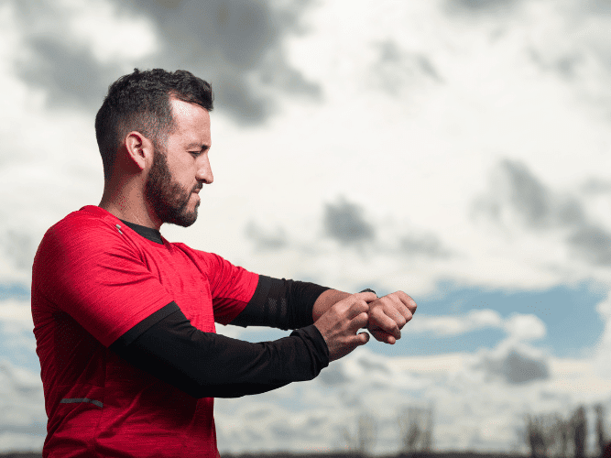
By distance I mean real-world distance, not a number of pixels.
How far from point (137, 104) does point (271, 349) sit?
166 cm

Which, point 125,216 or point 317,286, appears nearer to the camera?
point 125,216

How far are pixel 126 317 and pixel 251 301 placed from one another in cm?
162

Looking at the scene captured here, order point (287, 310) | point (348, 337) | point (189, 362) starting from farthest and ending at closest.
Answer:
point (287, 310) > point (348, 337) > point (189, 362)

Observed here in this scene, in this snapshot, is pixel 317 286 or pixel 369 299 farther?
pixel 317 286

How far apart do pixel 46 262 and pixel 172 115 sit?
1087 mm

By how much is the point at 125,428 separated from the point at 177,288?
0.78 metres

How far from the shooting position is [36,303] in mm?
3110

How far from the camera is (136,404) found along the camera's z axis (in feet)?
9.27

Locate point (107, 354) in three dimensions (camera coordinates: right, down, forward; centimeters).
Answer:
(-93, 59, 284)

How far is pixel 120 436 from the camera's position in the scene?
2758mm

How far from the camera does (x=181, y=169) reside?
3390mm

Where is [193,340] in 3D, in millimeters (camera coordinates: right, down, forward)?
(-499, 498, 2678)

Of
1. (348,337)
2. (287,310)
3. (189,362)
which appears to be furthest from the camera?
(287,310)

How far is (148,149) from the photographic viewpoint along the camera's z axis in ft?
11.0

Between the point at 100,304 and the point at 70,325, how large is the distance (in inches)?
14.4

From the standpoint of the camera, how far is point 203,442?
3030 millimetres

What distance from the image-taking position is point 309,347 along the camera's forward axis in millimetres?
2931

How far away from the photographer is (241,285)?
419 centimetres

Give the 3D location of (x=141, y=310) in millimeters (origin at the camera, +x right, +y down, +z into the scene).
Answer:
(-730, 362, 2676)

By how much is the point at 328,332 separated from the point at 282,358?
34cm

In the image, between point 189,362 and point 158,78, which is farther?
point 158,78

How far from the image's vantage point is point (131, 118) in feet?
11.3
